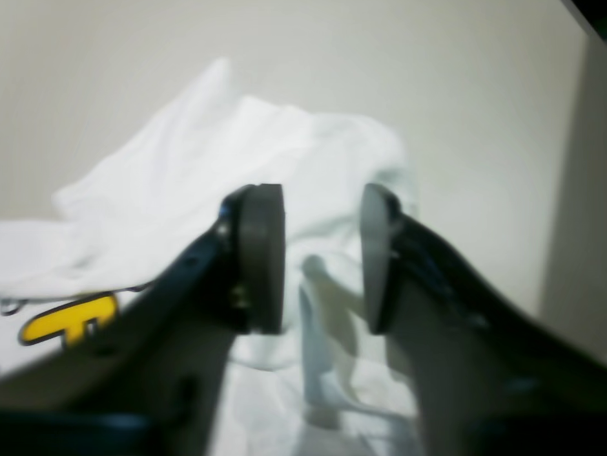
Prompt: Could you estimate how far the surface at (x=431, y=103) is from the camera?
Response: 26.6 centimetres.

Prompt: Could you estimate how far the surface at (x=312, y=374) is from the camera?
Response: 19.5 centimetres.

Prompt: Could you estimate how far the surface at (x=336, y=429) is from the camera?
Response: 18.5 centimetres.

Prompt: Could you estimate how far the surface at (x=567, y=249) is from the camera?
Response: 21.1 centimetres.

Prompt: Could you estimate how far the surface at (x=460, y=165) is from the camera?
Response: 24.4 centimetres.

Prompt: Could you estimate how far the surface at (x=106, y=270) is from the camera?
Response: 25.6 centimetres.

